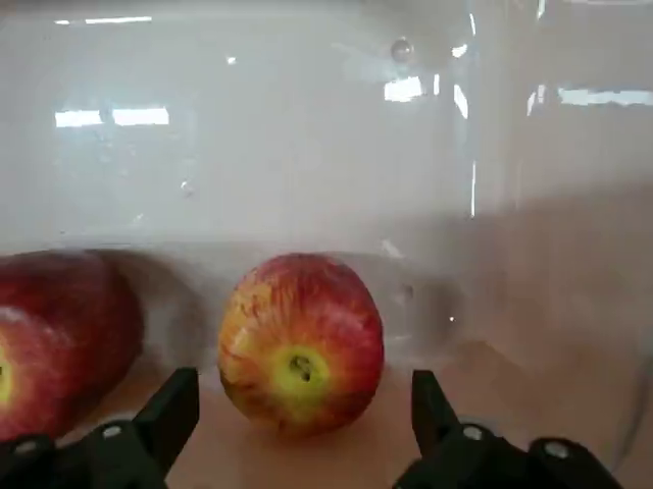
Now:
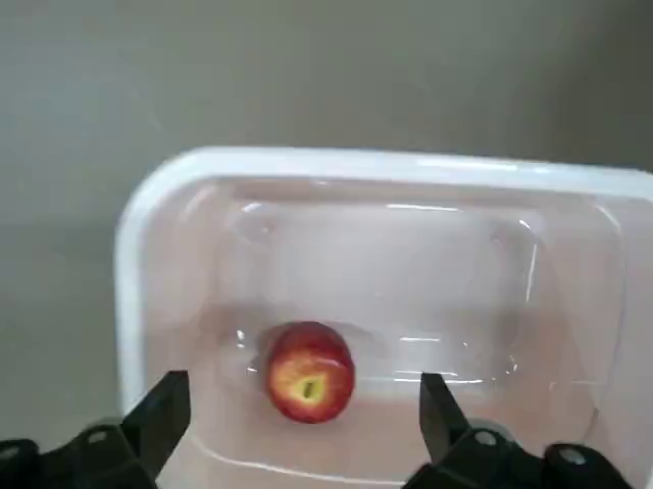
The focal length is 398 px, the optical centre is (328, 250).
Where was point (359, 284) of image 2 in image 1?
[147, 172]
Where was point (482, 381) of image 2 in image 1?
[413, 336]
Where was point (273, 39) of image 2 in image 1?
out of view
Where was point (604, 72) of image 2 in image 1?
out of view
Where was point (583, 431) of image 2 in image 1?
[613, 427]
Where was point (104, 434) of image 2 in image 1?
on the gripper
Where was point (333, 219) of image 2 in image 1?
[69, 43]
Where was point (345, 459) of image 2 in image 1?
out of view
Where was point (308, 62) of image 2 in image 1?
out of view
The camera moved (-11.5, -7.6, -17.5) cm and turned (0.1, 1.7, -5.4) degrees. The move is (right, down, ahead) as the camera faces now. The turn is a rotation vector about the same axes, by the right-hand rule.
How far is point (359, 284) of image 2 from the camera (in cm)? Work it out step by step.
In image 1: (147, 172)
Lens distortion: small
Without the rotation = (147, 172) rotated by (-0.1, -1.7, 5.4) degrees = (141, 154)
Parallax in x = 141 − 359 = -218 px
Pixels from centre = 141 − 328 = -187 px
Depth = (focal length × move right − pixels from centre × move ahead) / parallax = (398 × (-11.5) − (-187) × (-17.5)) / (-218) = (-4577 − 3272.5) / (-218) = -7849.5 / (-218) = 36.0 cm
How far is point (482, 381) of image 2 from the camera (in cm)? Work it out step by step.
In image 1: (413, 336)
Lens distortion: small
Without the rotation = (413, 336) rotated by (-0.1, -1.7, 5.4) degrees = (392, 343)
Parallax in x = 392 − 482 = -90 px
Pixels from centre = 392 − 328 = 64 px
Depth = (focal length × move right − pixels from centre × move ahead) / parallax = (398 × (-11.5) − 64 × (-17.5)) / (-90) = (-4577 − (-1120)) / (-90) = -3457 / (-90) = 38.4 cm
